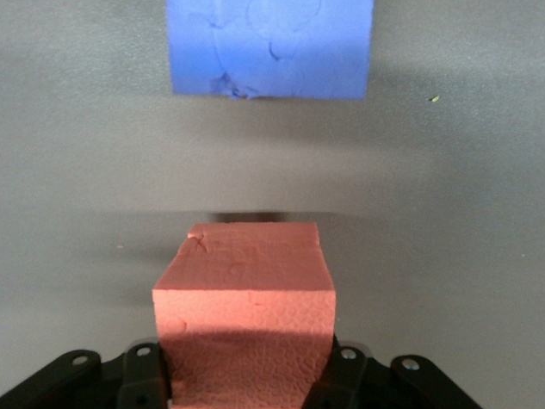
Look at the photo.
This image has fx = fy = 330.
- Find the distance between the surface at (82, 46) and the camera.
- 15.4 centimeters
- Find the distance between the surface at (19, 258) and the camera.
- 19.2 centimeters
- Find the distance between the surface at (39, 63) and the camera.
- 15.6 centimeters
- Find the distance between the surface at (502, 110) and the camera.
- 16.5 centimeters
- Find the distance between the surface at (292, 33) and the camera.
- 9.9 centimeters
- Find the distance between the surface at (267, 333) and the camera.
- 11.4 centimeters
